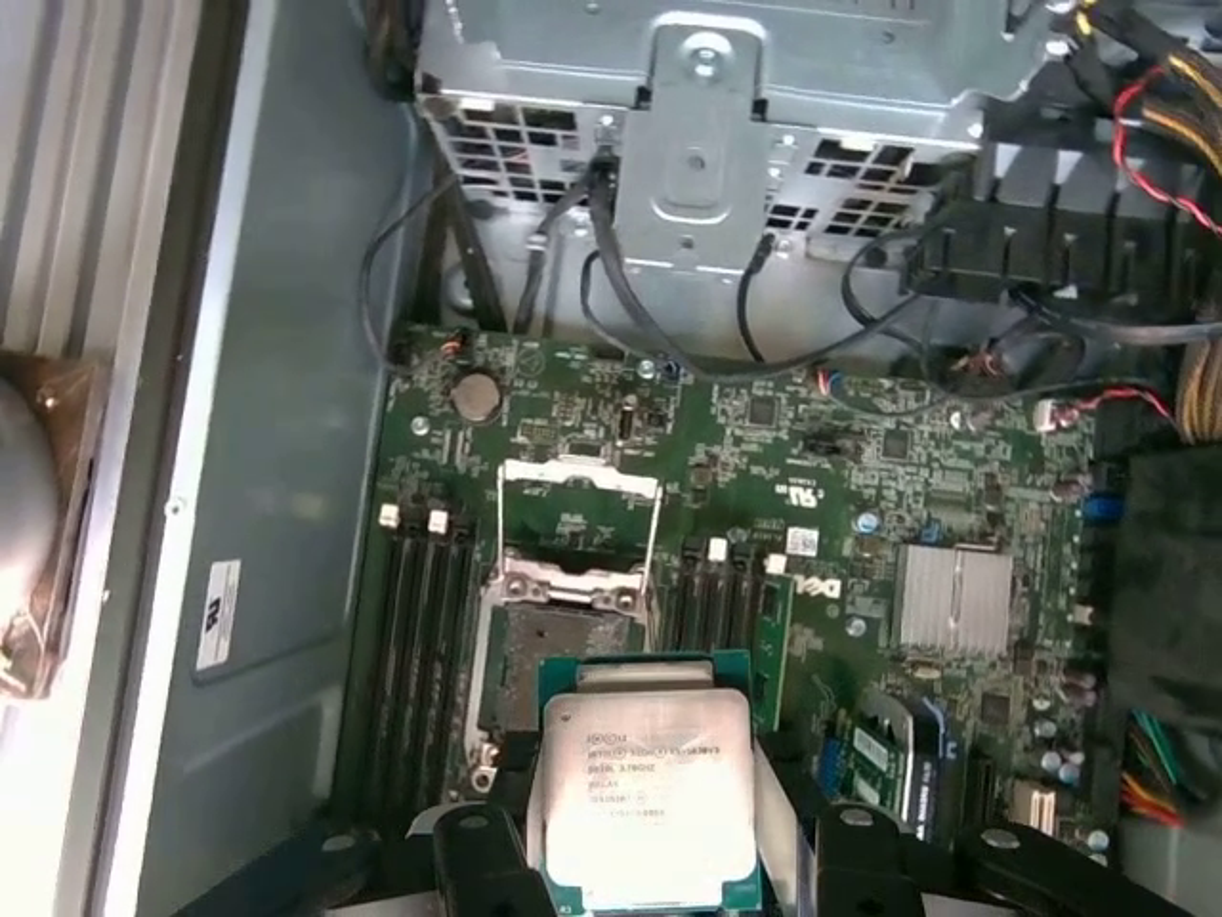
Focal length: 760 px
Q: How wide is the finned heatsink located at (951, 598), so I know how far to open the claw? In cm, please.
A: 4.6
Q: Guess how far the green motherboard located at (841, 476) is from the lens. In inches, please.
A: 12.7
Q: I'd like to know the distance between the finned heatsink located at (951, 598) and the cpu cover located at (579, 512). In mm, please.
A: 158
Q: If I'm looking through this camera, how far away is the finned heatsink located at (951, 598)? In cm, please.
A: 30.9
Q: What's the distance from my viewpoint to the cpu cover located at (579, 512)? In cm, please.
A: 32.4
